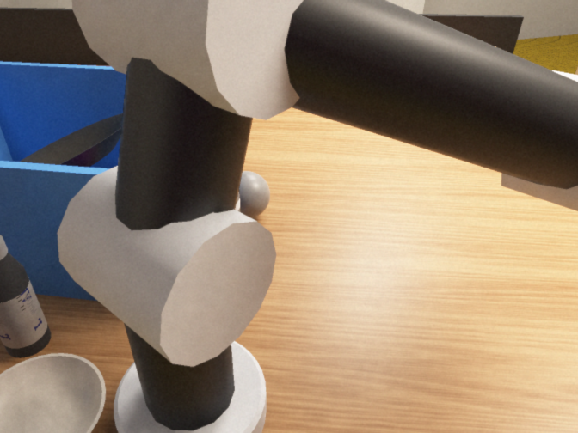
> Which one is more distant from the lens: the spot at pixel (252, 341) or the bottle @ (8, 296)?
The spot at pixel (252, 341).
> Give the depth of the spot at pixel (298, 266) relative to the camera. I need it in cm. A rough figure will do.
Approximately 58 centimetres.
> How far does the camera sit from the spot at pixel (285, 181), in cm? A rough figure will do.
Approximately 74 centimetres.
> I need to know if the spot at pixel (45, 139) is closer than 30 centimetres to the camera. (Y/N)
N.
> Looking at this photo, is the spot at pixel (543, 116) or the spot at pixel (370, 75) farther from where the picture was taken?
The spot at pixel (543, 116).
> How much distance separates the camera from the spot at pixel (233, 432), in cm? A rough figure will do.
Approximately 36 centimetres.
